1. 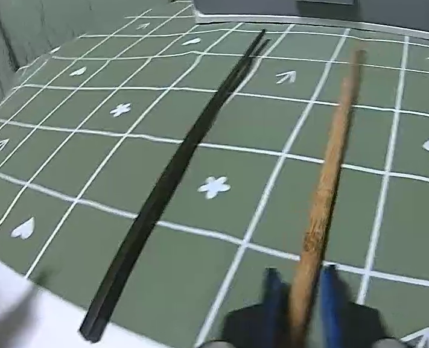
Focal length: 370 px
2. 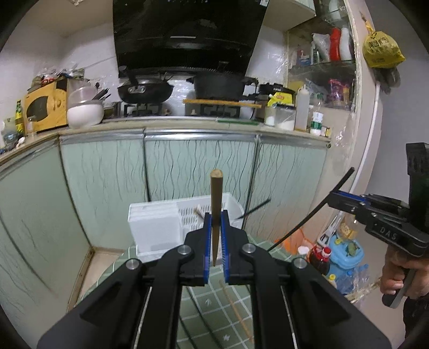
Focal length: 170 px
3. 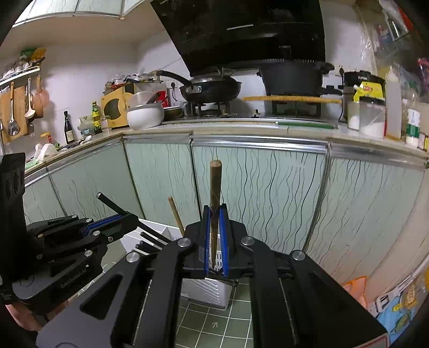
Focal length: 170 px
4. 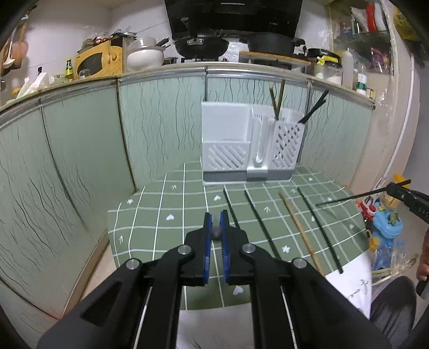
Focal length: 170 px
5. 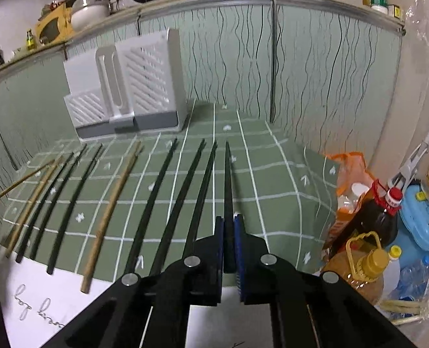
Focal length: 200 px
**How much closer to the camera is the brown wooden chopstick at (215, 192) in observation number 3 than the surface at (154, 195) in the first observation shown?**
6.4 cm

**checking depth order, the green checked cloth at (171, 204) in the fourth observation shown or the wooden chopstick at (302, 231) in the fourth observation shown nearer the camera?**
the wooden chopstick

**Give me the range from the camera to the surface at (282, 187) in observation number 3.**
47.3 cm

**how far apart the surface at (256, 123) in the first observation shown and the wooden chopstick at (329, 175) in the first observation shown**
5.9 cm

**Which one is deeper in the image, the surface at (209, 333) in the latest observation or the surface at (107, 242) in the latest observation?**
the surface at (107, 242) in the latest observation

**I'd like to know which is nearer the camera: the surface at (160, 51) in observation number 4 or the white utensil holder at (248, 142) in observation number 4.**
the white utensil holder at (248, 142) in observation number 4

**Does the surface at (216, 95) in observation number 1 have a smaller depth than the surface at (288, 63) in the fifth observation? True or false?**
true

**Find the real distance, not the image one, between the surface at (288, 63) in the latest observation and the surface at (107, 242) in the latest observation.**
60.6 cm

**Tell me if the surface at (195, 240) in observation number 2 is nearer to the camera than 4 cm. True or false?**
false

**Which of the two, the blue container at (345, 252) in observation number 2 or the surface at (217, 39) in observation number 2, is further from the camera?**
the surface at (217, 39) in observation number 2

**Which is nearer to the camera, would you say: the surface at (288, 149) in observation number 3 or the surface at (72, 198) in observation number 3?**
the surface at (288, 149) in observation number 3

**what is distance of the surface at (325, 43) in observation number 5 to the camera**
42.0 cm

